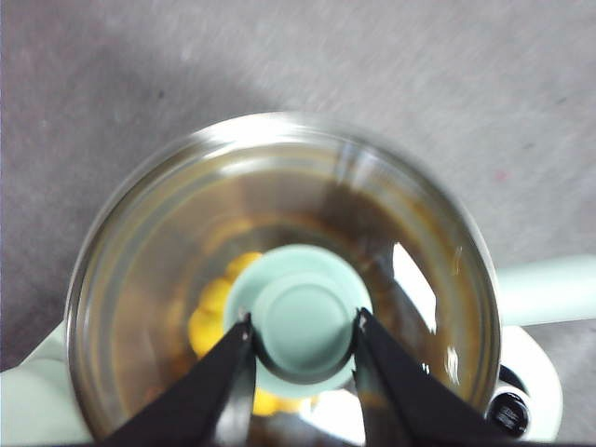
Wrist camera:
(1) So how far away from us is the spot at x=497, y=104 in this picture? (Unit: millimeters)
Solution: 351 mm.
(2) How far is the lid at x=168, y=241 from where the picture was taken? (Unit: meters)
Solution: 0.163 m.
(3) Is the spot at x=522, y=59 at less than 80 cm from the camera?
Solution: Yes.
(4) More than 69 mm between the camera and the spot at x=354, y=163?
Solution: Yes.
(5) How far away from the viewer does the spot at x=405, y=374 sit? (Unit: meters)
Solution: 0.085 m.
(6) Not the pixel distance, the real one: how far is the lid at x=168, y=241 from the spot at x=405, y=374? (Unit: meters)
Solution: 0.109 m.
